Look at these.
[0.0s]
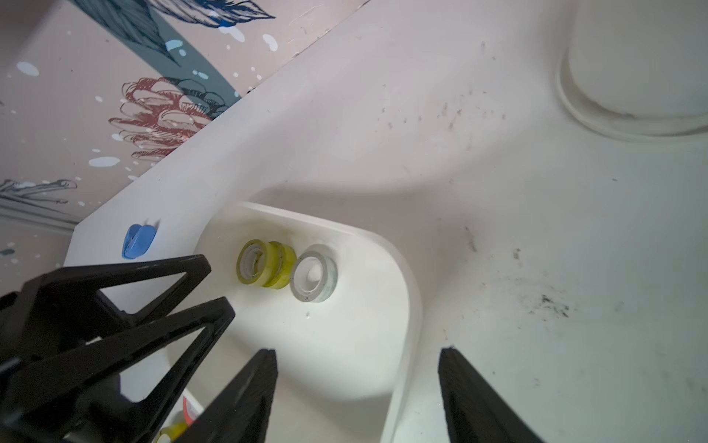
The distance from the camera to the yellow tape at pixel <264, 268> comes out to 25cm.
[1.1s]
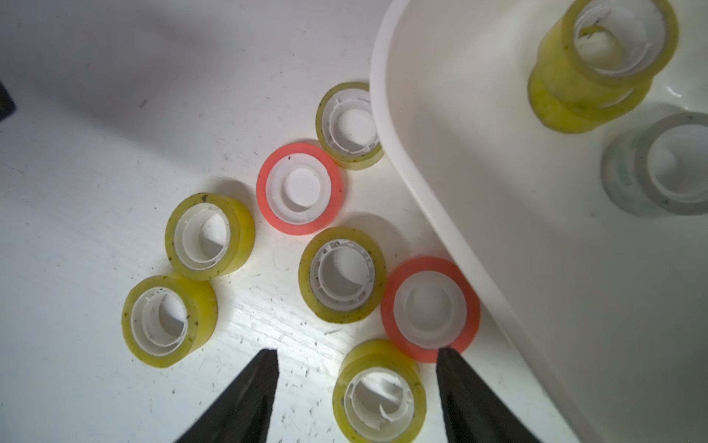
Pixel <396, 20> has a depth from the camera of 9cm.
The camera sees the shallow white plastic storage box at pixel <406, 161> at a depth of 8cm.
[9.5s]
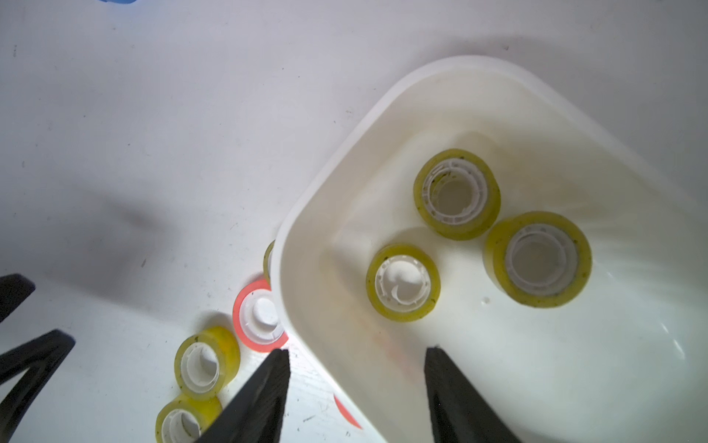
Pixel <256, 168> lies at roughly 21cm from the camera.
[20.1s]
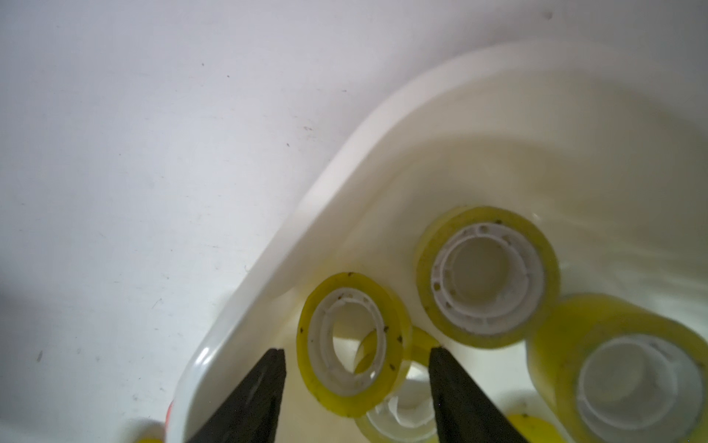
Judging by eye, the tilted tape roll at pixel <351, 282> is 11cm from the camera.
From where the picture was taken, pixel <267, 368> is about 8cm away.
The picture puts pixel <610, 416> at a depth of 8cm.
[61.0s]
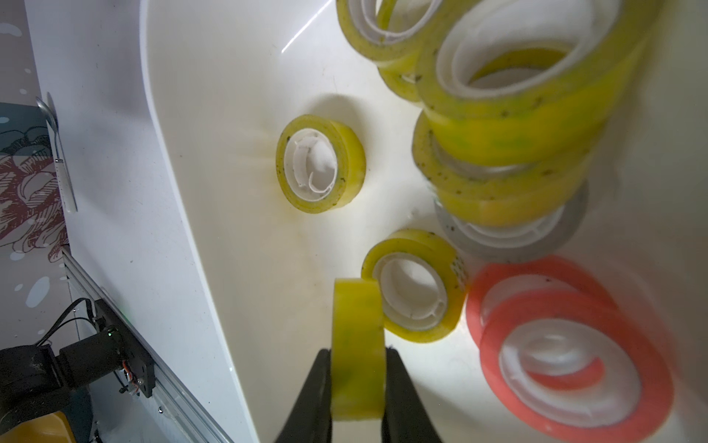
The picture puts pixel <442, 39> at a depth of 7cm.
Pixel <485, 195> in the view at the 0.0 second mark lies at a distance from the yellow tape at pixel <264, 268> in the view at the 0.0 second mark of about 22cm.
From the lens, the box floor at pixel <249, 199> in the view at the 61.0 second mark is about 13cm away.
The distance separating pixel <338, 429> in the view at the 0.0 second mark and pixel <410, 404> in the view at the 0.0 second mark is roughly 7cm.
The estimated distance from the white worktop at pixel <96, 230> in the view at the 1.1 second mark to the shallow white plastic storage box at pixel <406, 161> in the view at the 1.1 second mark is 21cm.
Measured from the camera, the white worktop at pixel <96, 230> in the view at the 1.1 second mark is 17cm away.
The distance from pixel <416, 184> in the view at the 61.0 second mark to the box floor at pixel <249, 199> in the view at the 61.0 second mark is 9cm.
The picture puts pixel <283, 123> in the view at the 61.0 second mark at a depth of 15cm.
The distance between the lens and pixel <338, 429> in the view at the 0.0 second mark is 21cm.
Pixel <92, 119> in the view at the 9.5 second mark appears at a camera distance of 24cm.
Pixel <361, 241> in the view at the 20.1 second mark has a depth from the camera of 13cm.
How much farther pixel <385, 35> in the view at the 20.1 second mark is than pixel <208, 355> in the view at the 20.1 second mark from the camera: 5cm.
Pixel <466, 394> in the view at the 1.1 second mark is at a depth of 7cm.
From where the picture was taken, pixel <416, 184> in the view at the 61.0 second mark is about 12cm away.
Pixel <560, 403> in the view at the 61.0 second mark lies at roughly 9cm from the camera.
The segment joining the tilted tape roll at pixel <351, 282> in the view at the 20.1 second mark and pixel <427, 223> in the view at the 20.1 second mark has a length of 4cm.
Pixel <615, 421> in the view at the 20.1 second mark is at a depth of 8cm.
